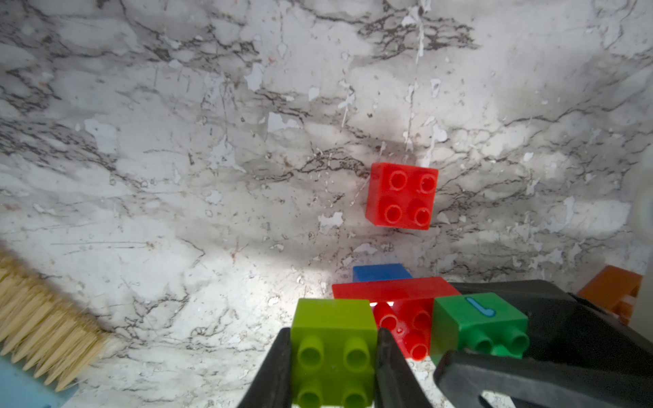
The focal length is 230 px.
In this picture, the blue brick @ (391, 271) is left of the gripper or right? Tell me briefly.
Going by the photo, right.
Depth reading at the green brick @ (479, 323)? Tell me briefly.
Close to 3.6 inches.
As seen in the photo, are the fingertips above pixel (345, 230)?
No.
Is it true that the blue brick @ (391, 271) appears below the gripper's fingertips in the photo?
No.
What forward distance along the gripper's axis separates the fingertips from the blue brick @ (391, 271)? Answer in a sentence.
The blue brick @ (391, 271) is 1.8 inches ahead.
